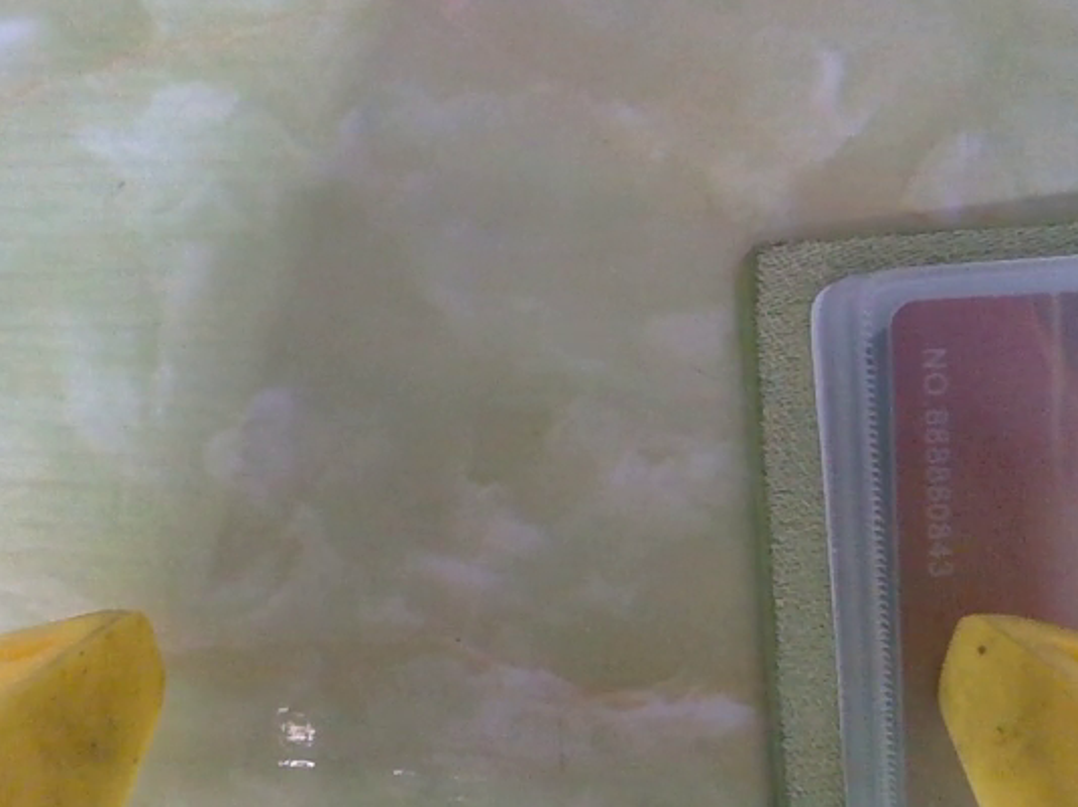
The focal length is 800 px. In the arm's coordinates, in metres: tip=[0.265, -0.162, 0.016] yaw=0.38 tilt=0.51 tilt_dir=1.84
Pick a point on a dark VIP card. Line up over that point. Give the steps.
Dark VIP card: at (1036, 404)
Spot straight below the gripper: (548, 594)
Error right in the image ≈ 0.057 m
Error up in the image ≈ 0.025 m
Image right, in the arm's axes = (cos(yaw), sin(yaw)) = (cos(0.38), sin(0.38)) = (0.929, 0.371)
Image up, in the arm's axes = (-sin(yaw), cos(yaw)) = (-0.371, 0.929)
Move = error right × image right + error up × image up = 0.057 × (0.929, 0.371) + 0.025 × (-0.371, 0.929) = (0.044, 0.044) m
New position = tip + move = (0.265, -0.162) + (0.044, 0.044) = (0.309, -0.118) m
Distance to move = √(0.044² + 0.044²) = 0.062 m
Already lined up (within 0.02 m)? 0.062 ≥ 0.02, so no
